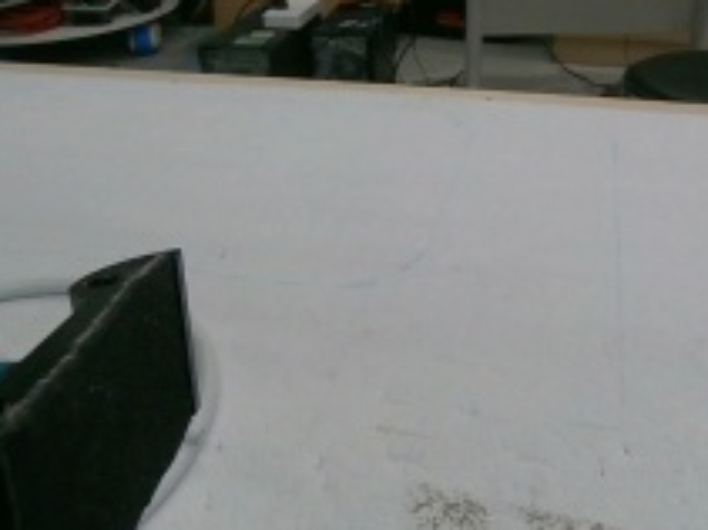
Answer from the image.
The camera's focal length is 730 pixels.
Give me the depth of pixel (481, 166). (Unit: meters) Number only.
0.340
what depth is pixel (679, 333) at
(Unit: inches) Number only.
8.9
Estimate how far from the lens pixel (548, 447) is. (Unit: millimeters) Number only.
192
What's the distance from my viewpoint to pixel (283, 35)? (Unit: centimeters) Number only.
167.0
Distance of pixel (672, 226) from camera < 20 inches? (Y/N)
Y
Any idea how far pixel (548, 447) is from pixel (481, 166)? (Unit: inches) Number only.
7.0
